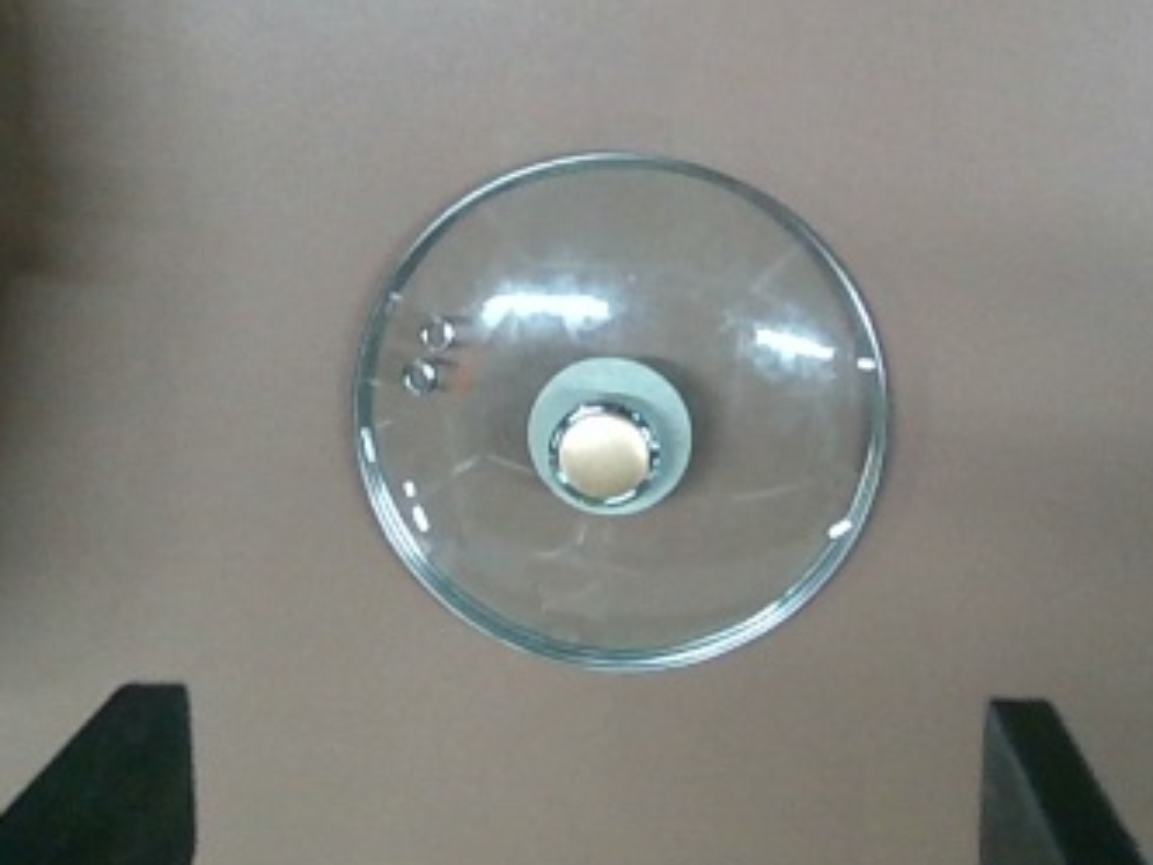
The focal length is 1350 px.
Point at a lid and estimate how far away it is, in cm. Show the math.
Position in the image: (619, 376)
Edge pixels: (362, 346), (881, 475)
Size in the image = sqrt((881 - 362)**2 + (475 - 346)**2) = 535 px
Actual size ~ 24.4 cm
Depth = focal length * actual size / size in the image = 1350 * 24.4 / 535 = 61.6 cm
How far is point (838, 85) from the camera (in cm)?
59.2
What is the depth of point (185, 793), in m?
0.15
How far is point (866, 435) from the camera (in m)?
0.61
